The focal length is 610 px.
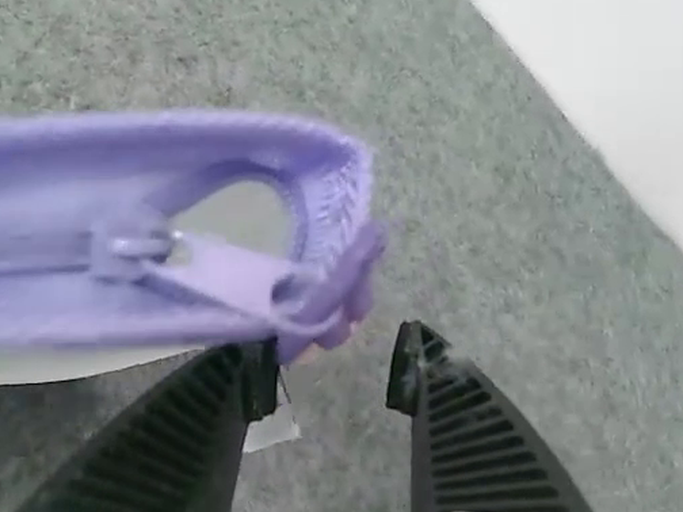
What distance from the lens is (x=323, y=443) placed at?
29.1 centimetres

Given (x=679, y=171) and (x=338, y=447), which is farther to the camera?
(x=679, y=171)

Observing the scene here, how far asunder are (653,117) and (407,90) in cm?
17.1

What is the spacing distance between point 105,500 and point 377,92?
1.100 ft

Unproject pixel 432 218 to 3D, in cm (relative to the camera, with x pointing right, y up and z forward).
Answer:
(5.5, 2.2, 36.7)

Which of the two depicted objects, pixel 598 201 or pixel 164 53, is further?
pixel 598 201

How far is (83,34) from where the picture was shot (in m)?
0.305

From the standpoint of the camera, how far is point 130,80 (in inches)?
12.13

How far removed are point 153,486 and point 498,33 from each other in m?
0.441

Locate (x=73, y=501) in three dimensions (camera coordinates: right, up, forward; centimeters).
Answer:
(-3.3, -3.0, 7.5)

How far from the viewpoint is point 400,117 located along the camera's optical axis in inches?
15.03

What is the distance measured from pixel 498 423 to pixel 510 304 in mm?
278

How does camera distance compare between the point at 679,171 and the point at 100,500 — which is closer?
the point at 100,500

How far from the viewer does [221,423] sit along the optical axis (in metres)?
0.095

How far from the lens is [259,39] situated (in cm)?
35.3

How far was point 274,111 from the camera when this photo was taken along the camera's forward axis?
1.116ft

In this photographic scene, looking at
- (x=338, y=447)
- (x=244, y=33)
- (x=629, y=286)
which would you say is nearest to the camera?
(x=338, y=447)

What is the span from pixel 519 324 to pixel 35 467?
0.264 m

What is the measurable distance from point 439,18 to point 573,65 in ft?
0.327

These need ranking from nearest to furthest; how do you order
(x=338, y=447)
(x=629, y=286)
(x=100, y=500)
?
(x=100, y=500) < (x=338, y=447) < (x=629, y=286)

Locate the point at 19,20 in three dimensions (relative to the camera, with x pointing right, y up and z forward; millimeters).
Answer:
(-157, 114, 292)

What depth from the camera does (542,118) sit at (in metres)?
0.443

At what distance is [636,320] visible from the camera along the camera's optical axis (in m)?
0.415
